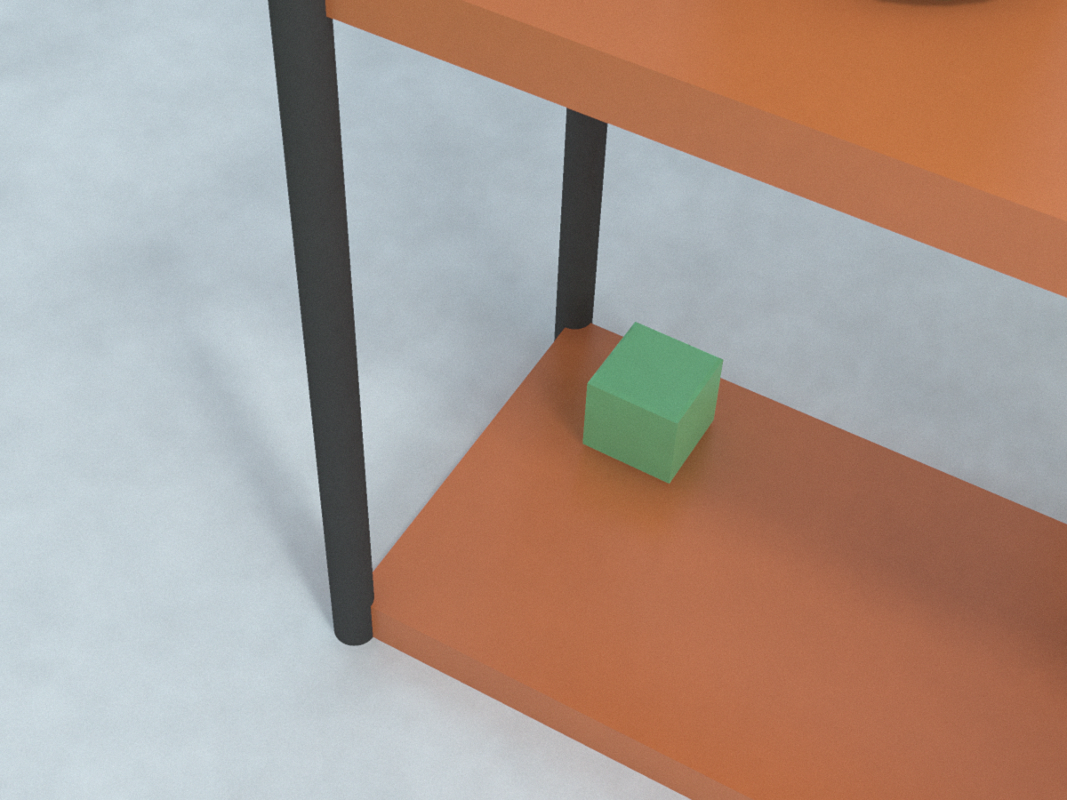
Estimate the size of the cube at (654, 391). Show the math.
Actual span ≈ 4.7 cm
Edge pixels: (622, 462), (678, 341)
Span in the image = √((678 - 622)² + (462 - 341)²) = 133 px
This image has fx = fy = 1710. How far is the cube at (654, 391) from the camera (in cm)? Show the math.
Depth = focal length · actual span / span in the image = 1710 · 4.7 / 133 = 60.4 cm
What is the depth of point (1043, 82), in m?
0.354
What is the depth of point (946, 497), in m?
0.606
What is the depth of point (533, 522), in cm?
59.3
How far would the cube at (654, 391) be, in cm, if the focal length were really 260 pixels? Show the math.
Depth = focal length · actual span / span in the image = 260 · 4.7 / 133 = 9.2 cm
